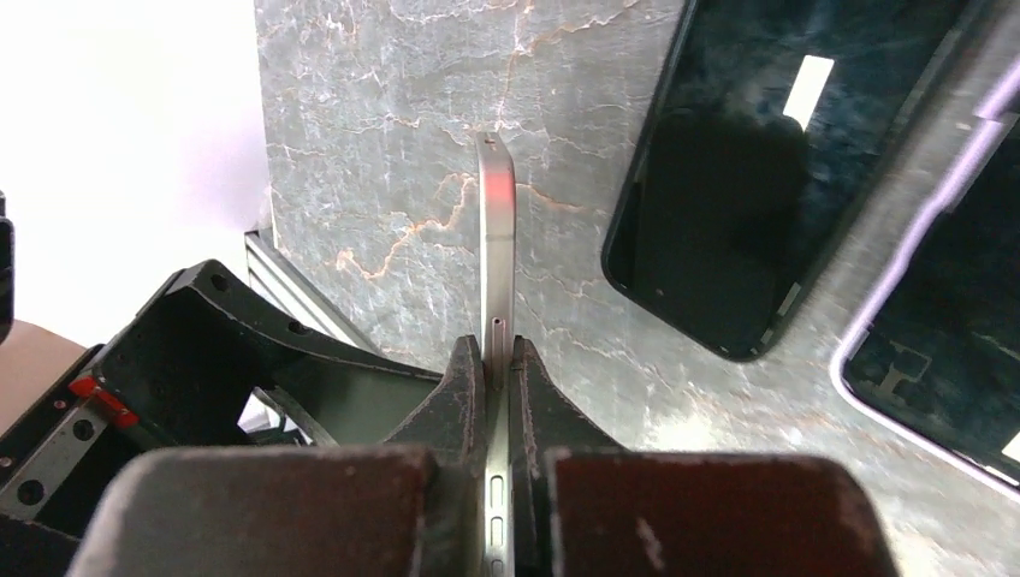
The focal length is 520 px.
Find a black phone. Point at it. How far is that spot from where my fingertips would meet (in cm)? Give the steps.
Where the fingertips would meet: pixel (500, 351), depth: about 14.9 cm
Black phone: pixel (798, 78), depth: about 14.9 cm
Forward = object depth - fingertip depth = 14.9 - 14.9 = 0.0 cm
Right of the fingertips: about 8.6 cm
Down from the fingertips: about -7.9 cm
Total distance = sqrt(forward^2 + right^2 + down^2) = sqrt(0.0^2 + 8.6^2 + (-7.9)^2) = 11.7 cm
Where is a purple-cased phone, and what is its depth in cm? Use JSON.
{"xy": [965, 168], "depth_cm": 12.8}
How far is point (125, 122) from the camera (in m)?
0.437
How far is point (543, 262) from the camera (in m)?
0.260
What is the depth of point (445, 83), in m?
0.274
